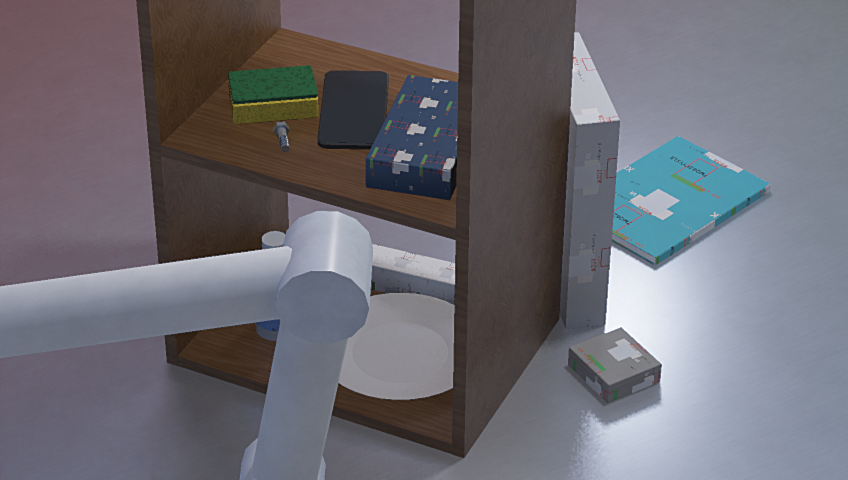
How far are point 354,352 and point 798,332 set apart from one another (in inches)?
21.39

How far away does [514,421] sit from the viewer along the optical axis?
2515 millimetres

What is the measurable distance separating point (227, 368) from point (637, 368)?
0.482 metres

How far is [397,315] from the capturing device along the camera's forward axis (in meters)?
2.636

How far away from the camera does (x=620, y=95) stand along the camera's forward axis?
3079mm

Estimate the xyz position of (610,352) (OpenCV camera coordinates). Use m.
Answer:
(0.221, 0.133, 2.573)

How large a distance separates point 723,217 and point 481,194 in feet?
2.106

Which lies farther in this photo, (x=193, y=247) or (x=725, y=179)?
(x=725, y=179)

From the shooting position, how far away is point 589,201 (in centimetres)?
254.3

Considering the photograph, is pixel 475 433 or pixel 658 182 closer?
pixel 475 433

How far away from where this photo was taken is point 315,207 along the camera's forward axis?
2856 mm

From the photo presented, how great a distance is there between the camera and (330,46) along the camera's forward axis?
257.4 cm

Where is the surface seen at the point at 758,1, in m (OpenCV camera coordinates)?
(0.507, -0.361, 3.293)

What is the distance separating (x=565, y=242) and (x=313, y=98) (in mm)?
374

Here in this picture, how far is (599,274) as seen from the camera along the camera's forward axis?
102.78 inches

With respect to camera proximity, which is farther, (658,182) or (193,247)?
(658,182)

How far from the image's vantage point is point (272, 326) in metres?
2.594
